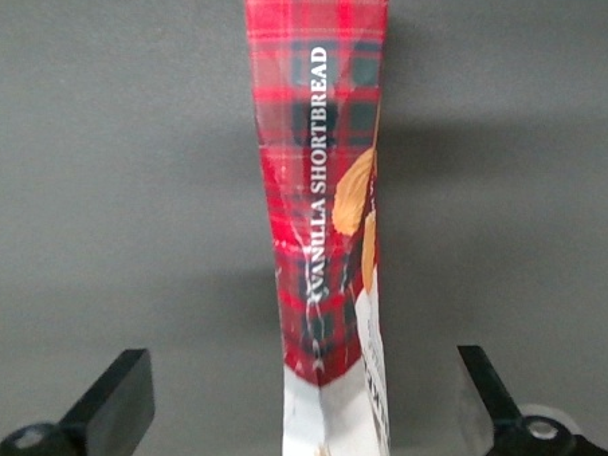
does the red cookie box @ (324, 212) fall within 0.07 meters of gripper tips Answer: yes
